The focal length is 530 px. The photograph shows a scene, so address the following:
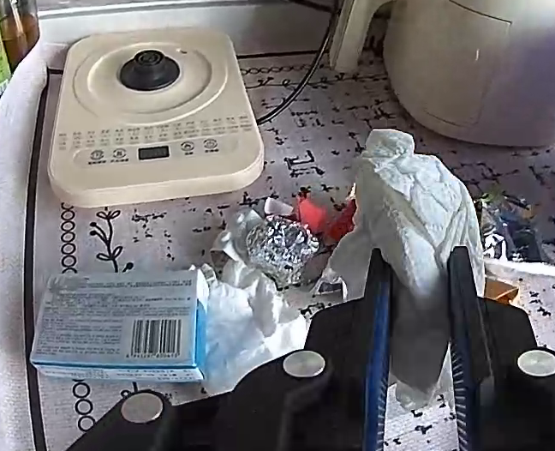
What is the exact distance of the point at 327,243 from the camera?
358 mm

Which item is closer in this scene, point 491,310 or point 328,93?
point 491,310

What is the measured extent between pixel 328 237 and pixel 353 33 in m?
0.211

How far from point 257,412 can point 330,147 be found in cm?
38.8

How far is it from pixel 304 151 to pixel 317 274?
13.5 cm

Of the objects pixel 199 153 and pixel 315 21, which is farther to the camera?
pixel 315 21

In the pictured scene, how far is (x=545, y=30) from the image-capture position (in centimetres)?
36.1

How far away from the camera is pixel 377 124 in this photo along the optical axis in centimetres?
47.6

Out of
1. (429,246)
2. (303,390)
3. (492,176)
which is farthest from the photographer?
(492,176)

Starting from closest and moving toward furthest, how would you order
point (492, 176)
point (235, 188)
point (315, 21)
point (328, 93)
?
point (235, 188)
point (492, 176)
point (328, 93)
point (315, 21)

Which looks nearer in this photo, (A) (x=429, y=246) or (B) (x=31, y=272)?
(A) (x=429, y=246)

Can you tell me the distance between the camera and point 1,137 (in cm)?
38.1

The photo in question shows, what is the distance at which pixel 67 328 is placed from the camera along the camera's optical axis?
29.0cm

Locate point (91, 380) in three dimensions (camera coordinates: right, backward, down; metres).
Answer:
(-0.116, -0.296, 0.095)

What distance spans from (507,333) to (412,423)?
0.225 metres

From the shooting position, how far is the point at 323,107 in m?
0.488

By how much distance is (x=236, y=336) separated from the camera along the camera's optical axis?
307mm

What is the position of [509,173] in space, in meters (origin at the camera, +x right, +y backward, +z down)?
(0.208, -0.441, -0.044)

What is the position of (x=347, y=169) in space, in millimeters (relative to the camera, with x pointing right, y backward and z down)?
(58, -434, -47)

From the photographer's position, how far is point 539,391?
6.9 centimetres

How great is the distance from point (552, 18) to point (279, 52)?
0.297 metres

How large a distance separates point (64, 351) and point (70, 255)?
9.3 cm

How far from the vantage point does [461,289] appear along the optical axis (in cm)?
9.9
